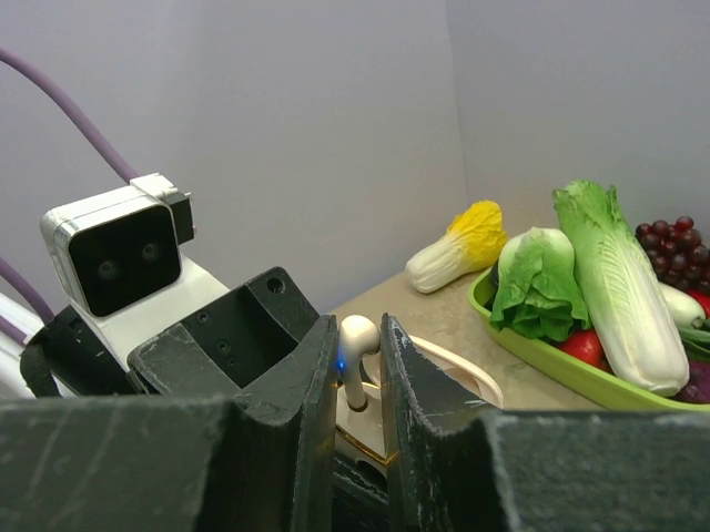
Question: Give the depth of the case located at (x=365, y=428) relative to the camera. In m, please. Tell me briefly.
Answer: Roughly 0.147 m.

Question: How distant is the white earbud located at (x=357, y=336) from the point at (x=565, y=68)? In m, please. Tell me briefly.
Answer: About 0.684 m, straight-line.

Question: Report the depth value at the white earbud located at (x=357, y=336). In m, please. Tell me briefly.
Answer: 0.132 m, roughly.

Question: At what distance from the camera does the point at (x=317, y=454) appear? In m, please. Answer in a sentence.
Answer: The depth is 0.085 m.

